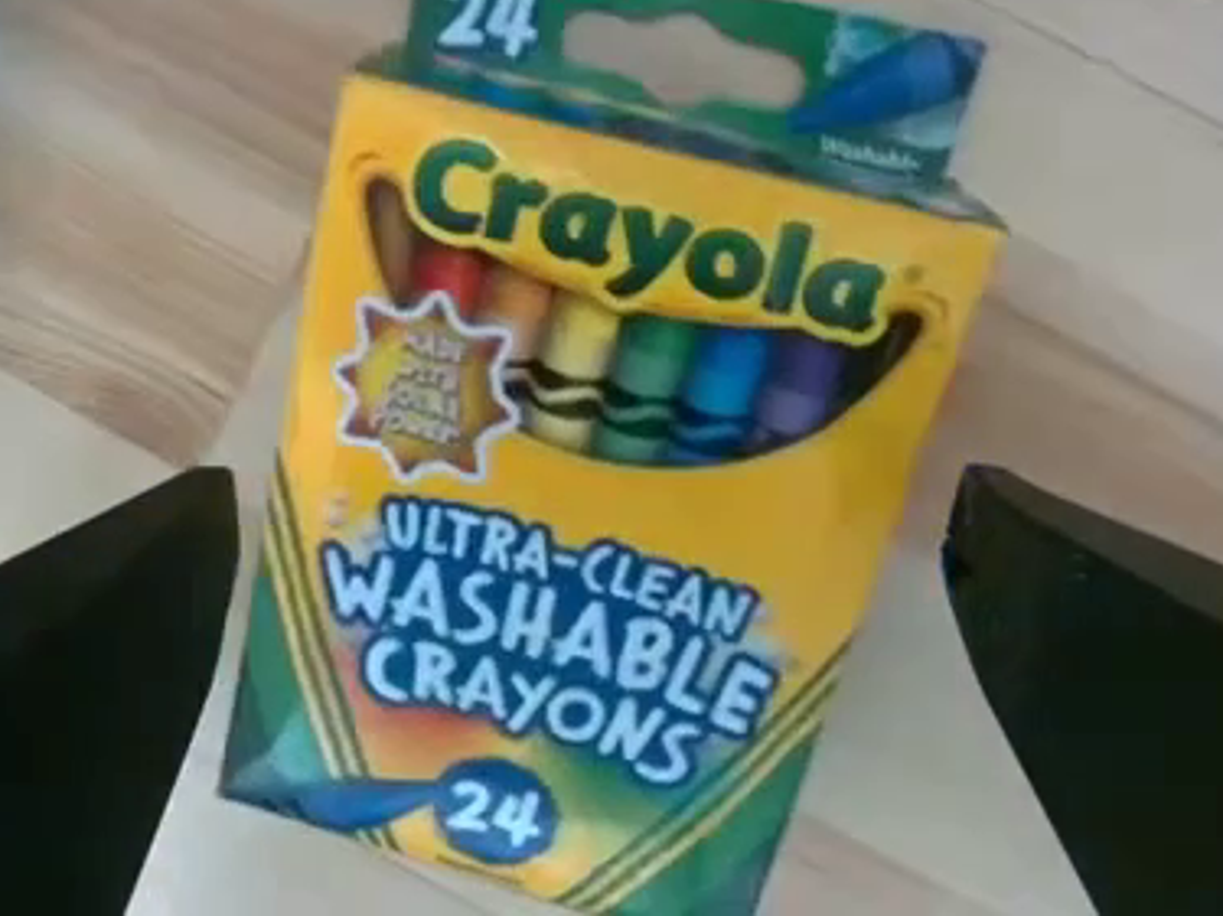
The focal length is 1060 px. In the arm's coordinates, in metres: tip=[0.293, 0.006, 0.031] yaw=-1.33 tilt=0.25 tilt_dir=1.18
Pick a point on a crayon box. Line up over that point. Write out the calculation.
Crayon box: at (598, 493)
Spot straight below the gripper: (609, 480)
Offset right in the picture ≈ -0.001 m
Offset up in the picture ≈ -0.002 m
Picture right, in the arm's axes = (cos(yaw), sin(yaw)) = (cos(-1.33), sin(-1.33)) = (0.238, -0.971)
Picture up, in the arm's axes = (-sin(yaw), cos(yaw)) = (0.971, 0.238)
Move = offset right × picture right + offset up × picture up = -0.001 × (0.238, -0.971) + (-0.002) × (0.971, 0.238) = (-0.002, 0.000) m
Goal = tip + move = (0.293, 0.006) + (-0.002, 0.000) = (0.291, 0.006) m
Distance to move = √((-0.002)² + 0.000²) = 0.002 m
Lined up before moving (within 0.02 m)? 0.002 < 0.02, so yes
